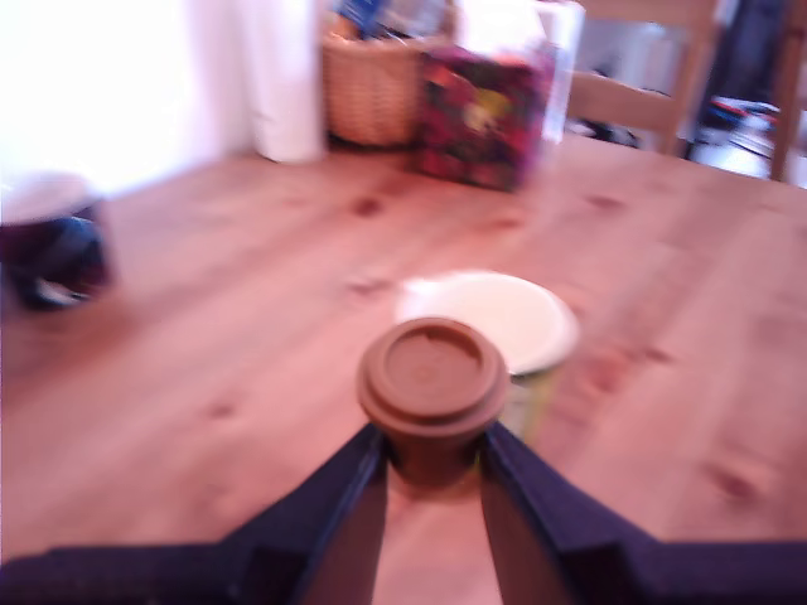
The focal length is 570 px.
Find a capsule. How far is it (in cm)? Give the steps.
Position in the image: (433, 378)
Edges: (392, 461), (463, 324)
Size in the image = √((463 - 392)² + (461 - 324)²) = 154 px
Physical size ≈ 3.3 cm
Depth = focal length × physical size / size in the image = 570 × 3.3 / 154 = 12.2 cm
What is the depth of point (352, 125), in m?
0.635
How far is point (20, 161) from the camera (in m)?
0.496
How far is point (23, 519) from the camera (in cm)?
28.2
